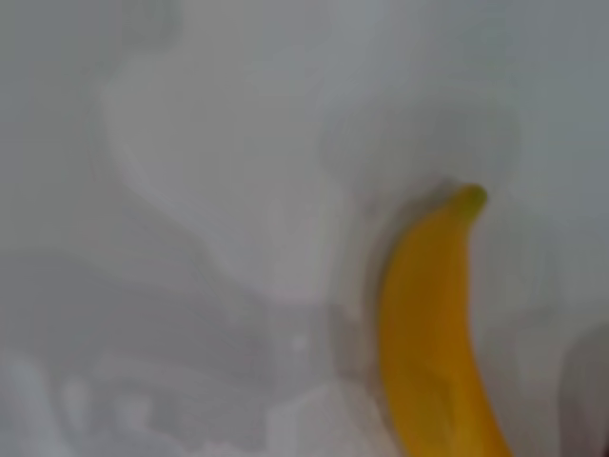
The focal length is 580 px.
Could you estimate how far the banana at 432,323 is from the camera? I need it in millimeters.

233 millimeters

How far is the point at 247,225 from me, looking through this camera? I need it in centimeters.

23.4 centimeters

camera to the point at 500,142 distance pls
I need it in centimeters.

29.7 centimeters

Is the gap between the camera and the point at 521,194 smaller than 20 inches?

yes

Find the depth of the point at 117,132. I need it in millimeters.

208 millimeters

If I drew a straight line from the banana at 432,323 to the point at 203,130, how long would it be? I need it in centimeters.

11.8 centimeters

